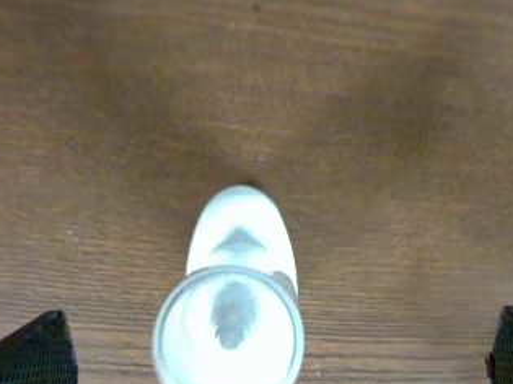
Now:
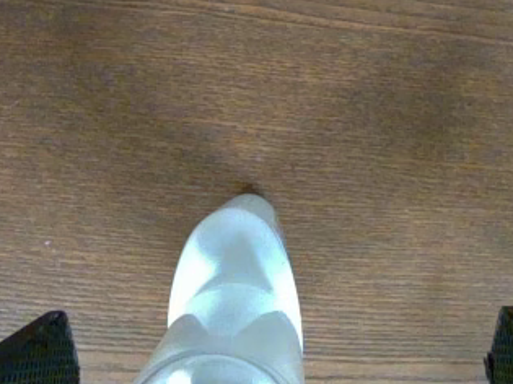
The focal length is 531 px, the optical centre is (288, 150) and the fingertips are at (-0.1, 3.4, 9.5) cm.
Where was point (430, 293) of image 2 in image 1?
[413, 279]
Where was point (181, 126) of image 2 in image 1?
[191, 128]
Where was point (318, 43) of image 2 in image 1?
[313, 56]
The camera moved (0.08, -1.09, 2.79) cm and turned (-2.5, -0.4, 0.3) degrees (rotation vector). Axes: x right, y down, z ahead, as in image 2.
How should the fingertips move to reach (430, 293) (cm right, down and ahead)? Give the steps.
Same point in image 1: (413, 279)
Lens distortion: small
Corrected for the turn = (413, 279) rotated by (2.5, 0.4, -0.3) degrees = (416, 254)
Disparity in y = 254 - 293 = -39 px
Pixels from centre = 254 - 150 = 104 px
Depth = (focal length * move down - pixels from centre * move ahead) / disparity = (531 * (-1.09) - 104 * 2.79) / (-39) = (-578.79 - 290.16) / (-39) = -868.95 / (-39) = 22.3 cm
Right of the camera = (x - centre x) * depth / focal length = (430 - 288) * 22.3 / 531 = 6.0 cm
Down from the camera = (y - centre y) * depth / focal length = (293 - 150) * 22.3 / 531 = 6.0 cm
From the fingertips = (right, down, depth) - fingertips = (6.0, 6.0, 22.3) - (-0.1, 3.4, 9.5) = (6.1, 2.6, 12.8) cm
Between the fingers? no
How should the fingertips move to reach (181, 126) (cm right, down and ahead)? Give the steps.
Same point in image 1: (191, 128)
Lens distortion: small
Corrected for the turn = (191, 128) rotated by (2.5, 0.4, -0.3) degrees = (194, 105)
Disparity in y = 105 - 126 = -21 px
Pixels from centre = 105 - 150 = -45 px
Depth = (focal length * move down - pixels from centre * move ahead) / disparity = (531 * (-1.09) - (-45) * 2.79) / (-21) = (-578.79 - (-125.55)) / (-21) = -453.24 / (-21) = 21.6 cm
Right of the camera = (x - centre x) * depth / focal length = (181 - 288) * 21.6 / 531 = -4.4 cm
Down from the camera = (y - centre y) * depth / focal length = (126 - 150) * 21.6 / 531 = -1.0 cm
From the fingertips = (right, down, depth) - fingertips = (-4.4, -1.0, 21.6) - (-0.1, 3.4, 9.5) = (-4.3, -4.4, 12.1) cm
Between the fingers? no
